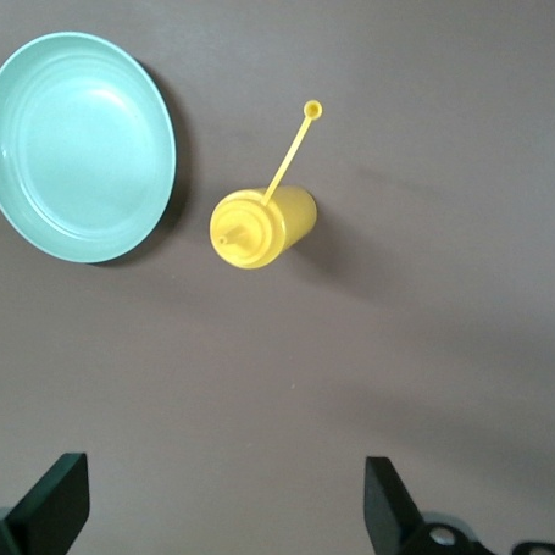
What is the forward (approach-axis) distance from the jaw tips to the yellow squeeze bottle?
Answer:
about 4.7 inches
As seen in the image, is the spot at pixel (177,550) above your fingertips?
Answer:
no
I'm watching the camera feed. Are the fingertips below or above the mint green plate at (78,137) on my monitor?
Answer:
below
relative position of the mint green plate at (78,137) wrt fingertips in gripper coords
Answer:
left by 6.2 inches; up by 6.9 inches; forward by 11.8 inches
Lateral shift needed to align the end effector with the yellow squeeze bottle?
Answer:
right by 0.4 inches
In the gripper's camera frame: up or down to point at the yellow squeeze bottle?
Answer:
up
